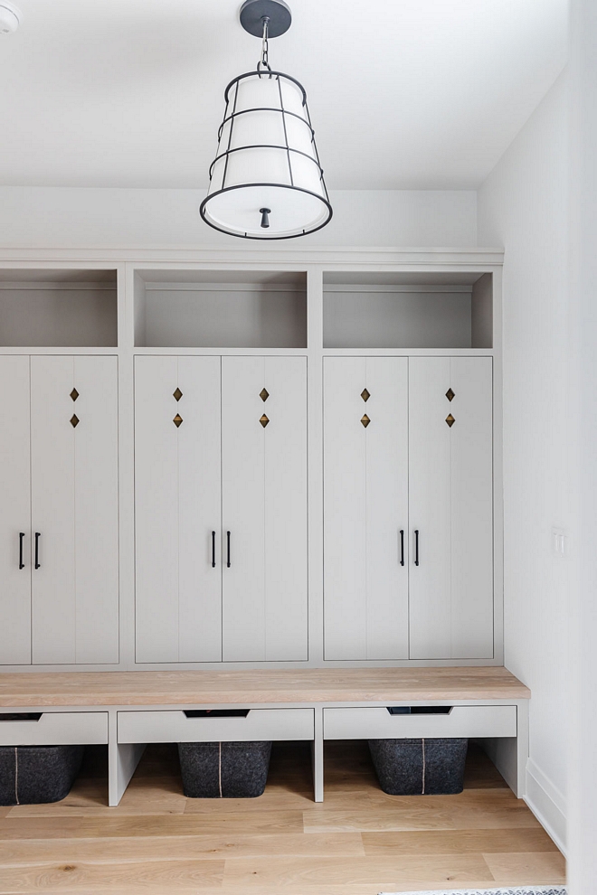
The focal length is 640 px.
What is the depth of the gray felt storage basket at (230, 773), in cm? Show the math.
Endpoints: (180, 769), (268, 769)
Real size: about 36.6 cm
Apparent size = 268 - 180 = 88 px
Depth = focal length * real size / apparent size = 640 * 36.6 / 88 = 266.2 cm
